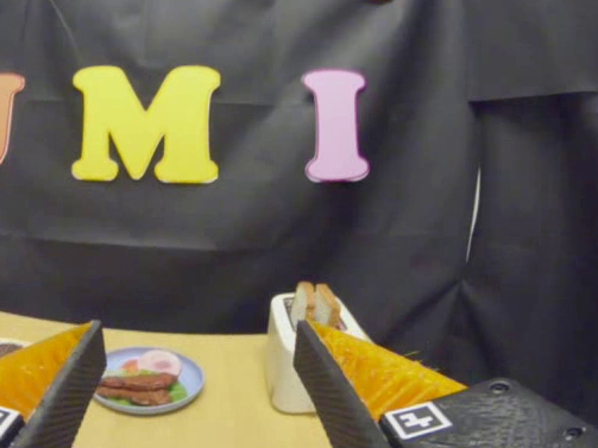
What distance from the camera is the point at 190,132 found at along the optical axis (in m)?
0.811

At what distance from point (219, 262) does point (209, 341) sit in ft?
0.728

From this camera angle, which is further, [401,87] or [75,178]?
[401,87]

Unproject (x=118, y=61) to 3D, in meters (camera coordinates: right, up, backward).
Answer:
(-0.400, 0.420, -0.722)

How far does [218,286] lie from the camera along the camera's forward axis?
34.91 inches

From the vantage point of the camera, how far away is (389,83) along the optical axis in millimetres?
887

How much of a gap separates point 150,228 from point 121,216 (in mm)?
73

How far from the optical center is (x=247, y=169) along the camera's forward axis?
0.859 metres

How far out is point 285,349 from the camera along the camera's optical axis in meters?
0.520

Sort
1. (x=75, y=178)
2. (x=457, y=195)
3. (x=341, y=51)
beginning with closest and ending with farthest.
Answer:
(x=75, y=178)
(x=341, y=51)
(x=457, y=195)

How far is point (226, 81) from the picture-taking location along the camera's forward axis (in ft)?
2.663

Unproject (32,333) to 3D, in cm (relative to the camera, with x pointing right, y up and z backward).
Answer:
(-52.7, -29.7, -63.4)

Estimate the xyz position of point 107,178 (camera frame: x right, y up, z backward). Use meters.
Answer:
(-0.425, 0.108, -0.776)

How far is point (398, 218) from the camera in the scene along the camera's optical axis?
0.959 meters

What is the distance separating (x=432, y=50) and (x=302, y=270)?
73.7 centimetres

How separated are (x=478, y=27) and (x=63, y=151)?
1146mm

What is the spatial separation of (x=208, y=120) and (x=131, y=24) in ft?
1.086

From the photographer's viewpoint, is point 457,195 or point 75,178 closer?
point 75,178

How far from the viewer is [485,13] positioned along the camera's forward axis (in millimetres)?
805

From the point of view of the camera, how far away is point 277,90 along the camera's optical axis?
0.849 m

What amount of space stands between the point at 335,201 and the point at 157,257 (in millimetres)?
444

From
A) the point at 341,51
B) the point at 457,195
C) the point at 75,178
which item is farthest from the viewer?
the point at 457,195

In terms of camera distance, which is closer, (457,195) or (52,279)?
(52,279)
